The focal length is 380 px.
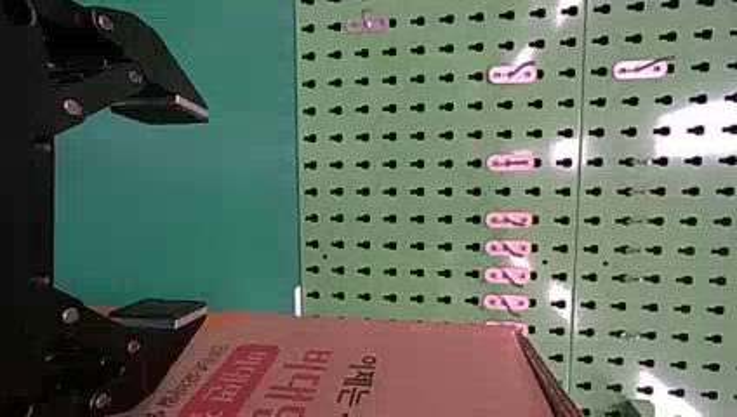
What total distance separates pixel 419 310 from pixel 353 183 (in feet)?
0.809

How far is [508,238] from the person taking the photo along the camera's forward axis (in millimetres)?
617

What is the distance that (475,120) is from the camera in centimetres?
60.6

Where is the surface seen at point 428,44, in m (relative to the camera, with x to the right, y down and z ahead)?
(0.099, -0.271, 0.608)

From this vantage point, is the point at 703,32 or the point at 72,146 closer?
the point at 703,32

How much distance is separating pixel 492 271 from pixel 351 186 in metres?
0.278

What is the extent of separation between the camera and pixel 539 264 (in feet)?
1.996

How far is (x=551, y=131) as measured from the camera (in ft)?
1.922

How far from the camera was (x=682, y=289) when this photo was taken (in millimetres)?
575

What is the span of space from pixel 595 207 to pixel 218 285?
2.200ft

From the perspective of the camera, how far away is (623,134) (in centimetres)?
58.4

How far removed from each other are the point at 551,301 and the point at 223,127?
0.641 meters

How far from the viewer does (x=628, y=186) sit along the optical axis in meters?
0.574

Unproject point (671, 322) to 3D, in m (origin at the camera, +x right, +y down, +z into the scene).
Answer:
(0.478, 0.175, 0.584)

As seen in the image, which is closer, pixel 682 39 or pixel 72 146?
pixel 682 39

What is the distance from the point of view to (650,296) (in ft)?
1.919

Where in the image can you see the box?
(418, 365)
